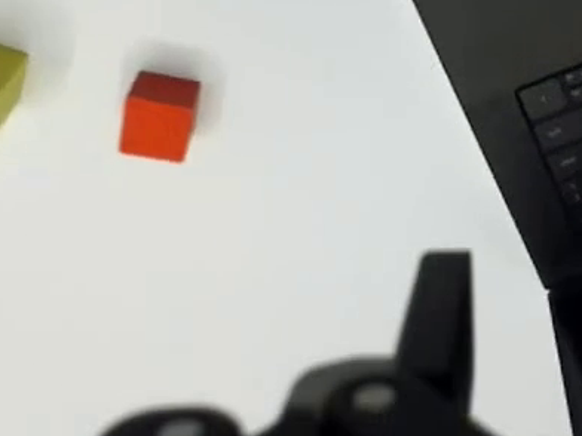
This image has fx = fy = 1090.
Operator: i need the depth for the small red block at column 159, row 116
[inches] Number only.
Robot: 20.6
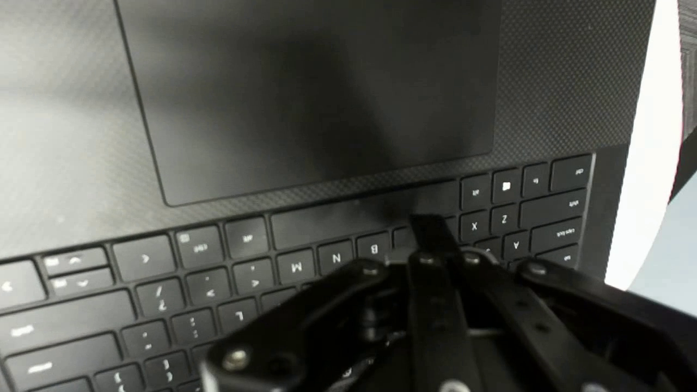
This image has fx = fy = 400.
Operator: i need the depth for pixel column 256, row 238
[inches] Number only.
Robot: 6.7
